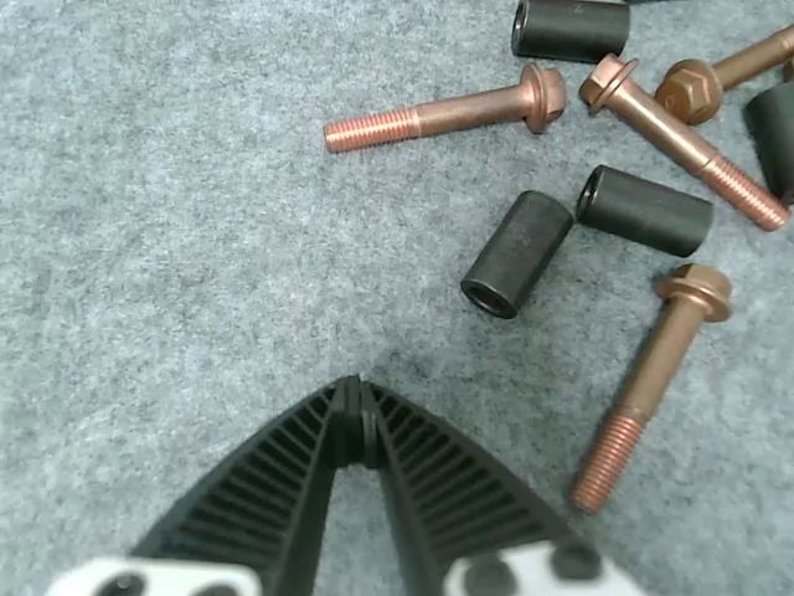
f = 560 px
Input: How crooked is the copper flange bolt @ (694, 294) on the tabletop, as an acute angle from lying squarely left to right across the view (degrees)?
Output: 52
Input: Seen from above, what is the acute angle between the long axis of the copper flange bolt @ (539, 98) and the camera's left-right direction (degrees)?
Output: 7
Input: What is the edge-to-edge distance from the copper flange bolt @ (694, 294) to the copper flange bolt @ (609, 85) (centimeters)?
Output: 3
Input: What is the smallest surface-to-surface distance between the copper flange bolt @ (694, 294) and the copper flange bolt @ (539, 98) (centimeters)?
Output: 6
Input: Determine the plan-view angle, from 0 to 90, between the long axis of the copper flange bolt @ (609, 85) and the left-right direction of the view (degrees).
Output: 45
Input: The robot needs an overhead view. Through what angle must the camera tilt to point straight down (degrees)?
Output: 17
